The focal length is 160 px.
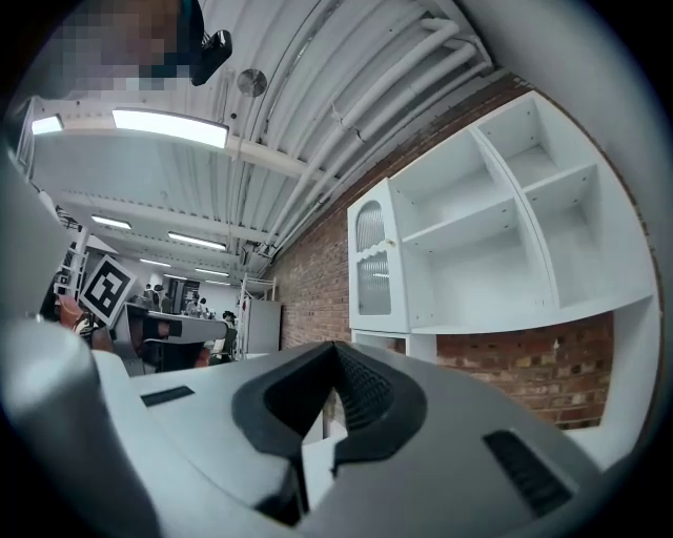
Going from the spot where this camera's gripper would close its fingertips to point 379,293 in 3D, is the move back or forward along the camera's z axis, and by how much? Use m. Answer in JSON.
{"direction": "forward", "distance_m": 0.494}

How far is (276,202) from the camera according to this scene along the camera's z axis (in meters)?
2.223

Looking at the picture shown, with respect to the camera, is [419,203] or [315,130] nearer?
[419,203]

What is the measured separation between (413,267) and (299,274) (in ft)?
6.019

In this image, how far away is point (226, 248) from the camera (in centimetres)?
294.6

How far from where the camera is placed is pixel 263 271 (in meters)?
4.202

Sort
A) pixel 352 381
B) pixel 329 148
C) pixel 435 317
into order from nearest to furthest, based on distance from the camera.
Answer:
pixel 352 381, pixel 435 317, pixel 329 148

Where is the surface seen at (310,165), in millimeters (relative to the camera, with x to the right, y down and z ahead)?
(-228, -867, 1232)

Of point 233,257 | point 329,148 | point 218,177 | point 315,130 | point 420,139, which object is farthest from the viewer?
point 233,257

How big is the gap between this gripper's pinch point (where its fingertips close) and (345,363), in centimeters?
2.2

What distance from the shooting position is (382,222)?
64.1cm

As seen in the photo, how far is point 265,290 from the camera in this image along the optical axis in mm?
3438

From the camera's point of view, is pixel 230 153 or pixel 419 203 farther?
pixel 230 153

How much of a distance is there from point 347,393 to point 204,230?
3836 millimetres

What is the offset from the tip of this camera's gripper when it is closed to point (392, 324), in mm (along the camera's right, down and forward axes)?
(197, 148, 401)

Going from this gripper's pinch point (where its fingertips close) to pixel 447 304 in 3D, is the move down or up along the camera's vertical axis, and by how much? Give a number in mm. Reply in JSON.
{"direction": "down", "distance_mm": 109}

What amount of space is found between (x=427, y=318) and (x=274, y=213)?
8.654 ft

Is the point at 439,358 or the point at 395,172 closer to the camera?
the point at 439,358

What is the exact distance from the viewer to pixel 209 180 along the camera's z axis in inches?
65.22

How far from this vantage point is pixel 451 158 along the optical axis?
480 mm

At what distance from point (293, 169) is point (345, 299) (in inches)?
54.70

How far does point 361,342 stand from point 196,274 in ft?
16.135

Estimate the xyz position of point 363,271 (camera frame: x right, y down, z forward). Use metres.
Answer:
(0.117, 0.028, 0.699)

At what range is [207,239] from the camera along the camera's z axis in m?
3.015

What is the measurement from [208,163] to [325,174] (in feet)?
4.952

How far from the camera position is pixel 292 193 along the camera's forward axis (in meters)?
1.571

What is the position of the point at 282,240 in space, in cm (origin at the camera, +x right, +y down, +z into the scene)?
(-90.1, -41.8, 251.4)
